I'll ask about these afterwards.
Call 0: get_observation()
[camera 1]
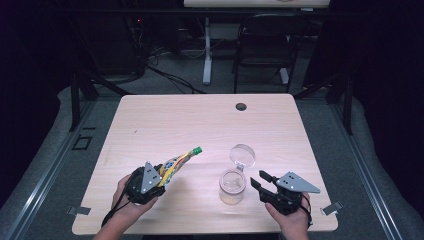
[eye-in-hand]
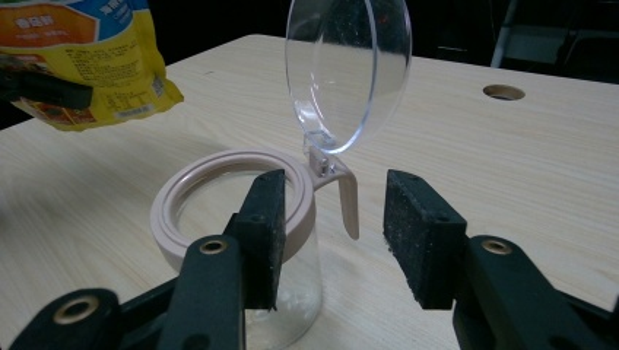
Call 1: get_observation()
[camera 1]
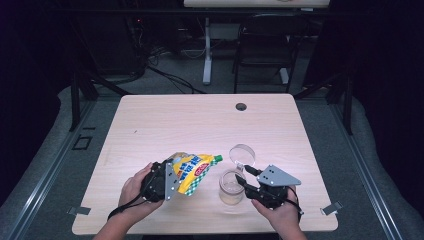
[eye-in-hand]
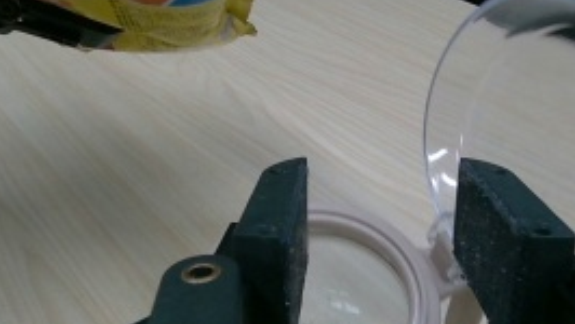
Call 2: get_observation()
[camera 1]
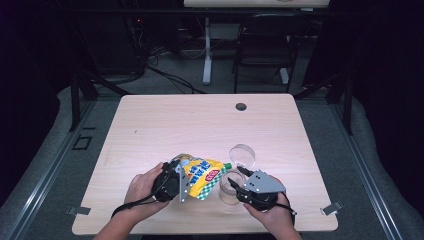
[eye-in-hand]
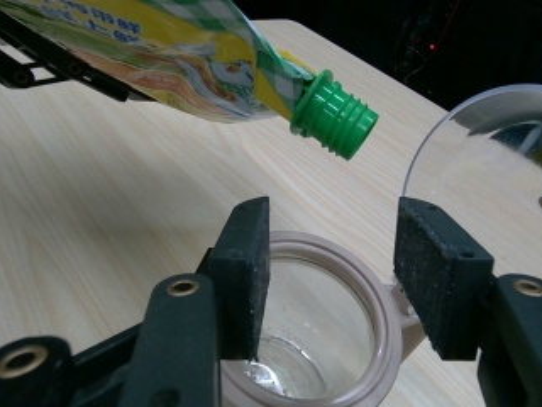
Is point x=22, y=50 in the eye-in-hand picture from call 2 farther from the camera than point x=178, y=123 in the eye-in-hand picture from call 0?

no

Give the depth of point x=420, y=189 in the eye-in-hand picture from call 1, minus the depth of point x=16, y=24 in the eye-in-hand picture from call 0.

0.122 meters

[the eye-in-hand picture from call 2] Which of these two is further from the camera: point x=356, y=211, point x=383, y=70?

point x=383, y=70

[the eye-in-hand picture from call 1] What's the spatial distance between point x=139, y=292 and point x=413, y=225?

0.165 meters

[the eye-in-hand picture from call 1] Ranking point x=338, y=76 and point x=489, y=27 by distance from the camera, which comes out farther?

point x=338, y=76

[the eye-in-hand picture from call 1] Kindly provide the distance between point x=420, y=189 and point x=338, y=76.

0.153 meters

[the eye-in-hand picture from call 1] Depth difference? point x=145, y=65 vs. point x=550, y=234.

0.369 meters

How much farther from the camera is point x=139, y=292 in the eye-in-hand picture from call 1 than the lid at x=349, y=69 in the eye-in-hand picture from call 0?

0.103 meters

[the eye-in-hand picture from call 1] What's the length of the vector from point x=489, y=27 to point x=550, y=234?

0.085 meters

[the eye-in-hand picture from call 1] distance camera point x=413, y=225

0.293 meters

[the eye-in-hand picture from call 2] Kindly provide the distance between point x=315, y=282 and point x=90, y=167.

0.201 meters

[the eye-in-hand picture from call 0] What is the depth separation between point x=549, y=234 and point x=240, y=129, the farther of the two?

0.157 meters

